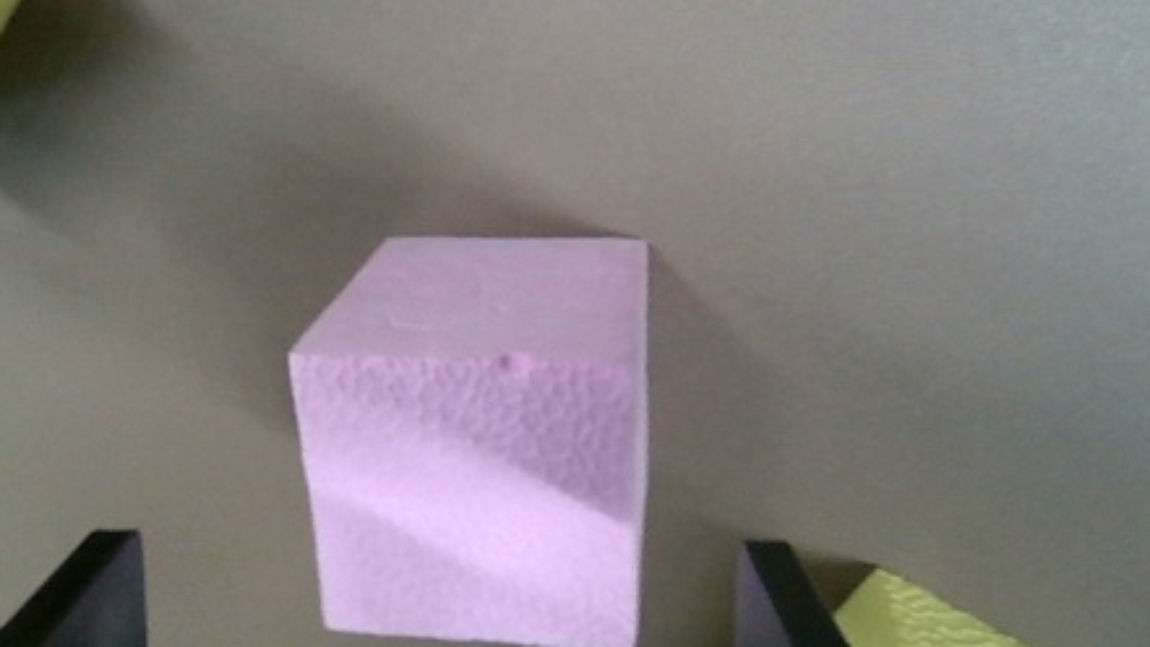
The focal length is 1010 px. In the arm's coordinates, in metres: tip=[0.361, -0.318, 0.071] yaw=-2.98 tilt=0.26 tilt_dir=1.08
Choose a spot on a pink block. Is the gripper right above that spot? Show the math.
Pink block: at (478, 439)
Spot straight below the gripper: (462, 533)
Offset right in the image: about 0.003 m
Offset up in the image: about 0.020 m
Image right, in the arm's axes = (cos(yaw), sin(yaw)) = (cos(-2.98), sin(-2.98)) = (-0.987, -0.161)
Image up, in the arm's axes = (-sin(yaw), cos(yaw)) = (0.161, -0.987)
Move = offset right * image right + offset up * image up = 0.003 * (-0.987, -0.161) + 0.020 * (0.161, -0.987) = (0.000, -0.020) m
Target = tip + move = (0.361, -0.318) + (0.000, -0.020) = (0.361, -0.338) m
Distance to move = sqrt(0.000^2 + (-0.020)^2) = 0.02000 m
Lined up (within 0.02 m)? 0.02000 >= 0.02, so no
